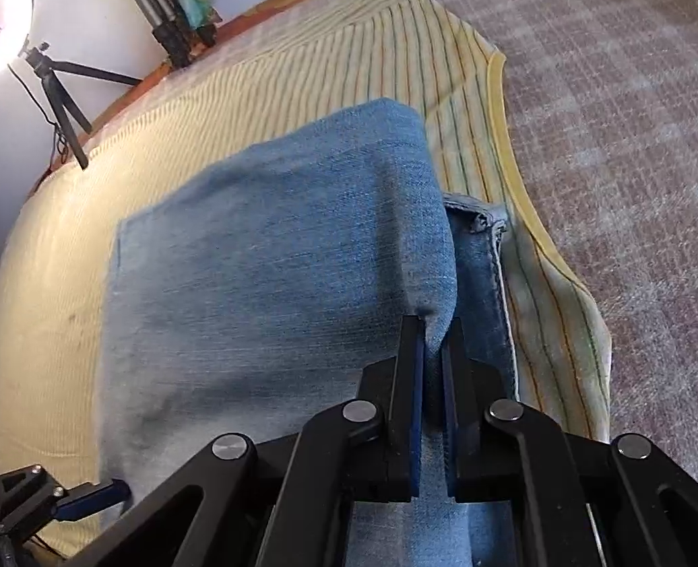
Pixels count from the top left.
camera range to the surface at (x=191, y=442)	0.17 m
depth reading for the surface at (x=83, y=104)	0.57 m
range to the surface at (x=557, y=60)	0.20 m
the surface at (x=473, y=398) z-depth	0.08 m
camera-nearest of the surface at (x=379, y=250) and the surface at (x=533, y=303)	The surface at (x=379, y=250)
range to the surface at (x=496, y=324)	0.13 m
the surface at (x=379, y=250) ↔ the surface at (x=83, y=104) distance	0.72 m
